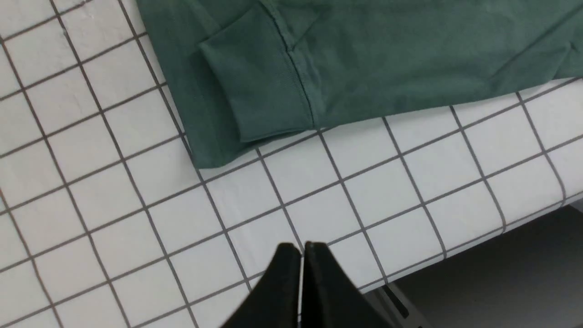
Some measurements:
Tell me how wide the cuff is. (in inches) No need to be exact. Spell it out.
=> Two inches.
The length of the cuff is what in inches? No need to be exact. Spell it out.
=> Three inches.
